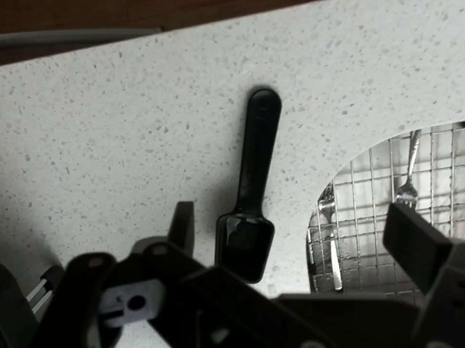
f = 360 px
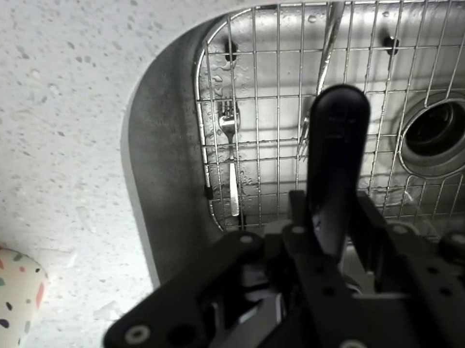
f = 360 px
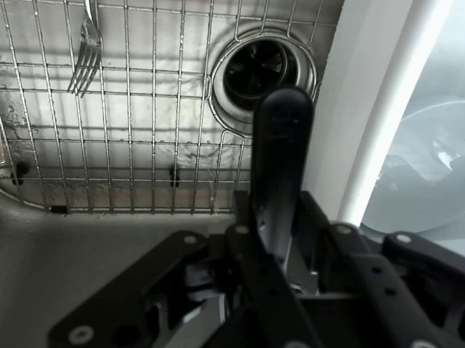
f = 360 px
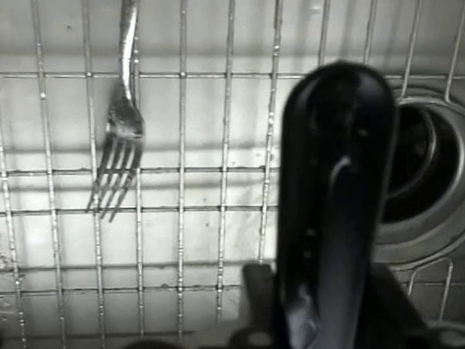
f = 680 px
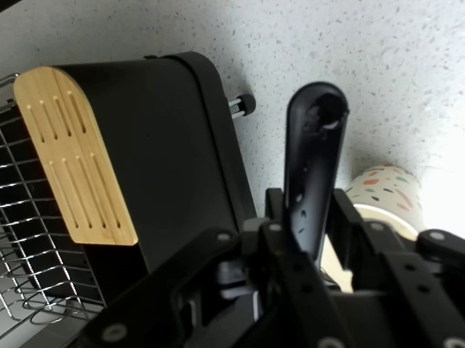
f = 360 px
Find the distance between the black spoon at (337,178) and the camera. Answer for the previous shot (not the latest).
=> 12.4 centimeters.
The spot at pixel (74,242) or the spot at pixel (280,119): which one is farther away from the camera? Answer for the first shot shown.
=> The spot at pixel (74,242).
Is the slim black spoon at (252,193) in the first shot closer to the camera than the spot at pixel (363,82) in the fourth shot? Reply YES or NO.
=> NO.
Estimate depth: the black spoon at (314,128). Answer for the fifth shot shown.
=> 12.1 centimeters.
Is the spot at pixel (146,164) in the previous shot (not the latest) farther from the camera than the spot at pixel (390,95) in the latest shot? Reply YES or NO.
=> YES.
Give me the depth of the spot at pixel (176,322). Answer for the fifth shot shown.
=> 8.8 centimeters.
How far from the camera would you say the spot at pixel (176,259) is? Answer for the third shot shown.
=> 10.6 centimeters.
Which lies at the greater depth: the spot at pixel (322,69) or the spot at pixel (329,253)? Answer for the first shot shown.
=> The spot at pixel (329,253).
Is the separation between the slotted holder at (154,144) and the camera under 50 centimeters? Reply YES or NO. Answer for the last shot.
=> YES.
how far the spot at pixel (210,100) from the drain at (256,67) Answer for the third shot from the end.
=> 7.0 centimeters.
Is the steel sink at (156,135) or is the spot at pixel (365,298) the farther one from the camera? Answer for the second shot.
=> The steel sink at (156,135).
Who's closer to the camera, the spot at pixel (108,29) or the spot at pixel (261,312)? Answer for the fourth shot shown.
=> The spot at pixel (261,312).
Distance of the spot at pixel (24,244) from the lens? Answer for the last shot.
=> 48.9 centimeters.
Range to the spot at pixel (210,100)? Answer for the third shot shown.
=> 40.7 centimeters.
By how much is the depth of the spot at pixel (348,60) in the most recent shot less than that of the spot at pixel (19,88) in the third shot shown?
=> 6.8 centimeters.
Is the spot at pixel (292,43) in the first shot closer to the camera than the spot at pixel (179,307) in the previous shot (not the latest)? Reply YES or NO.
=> YES.
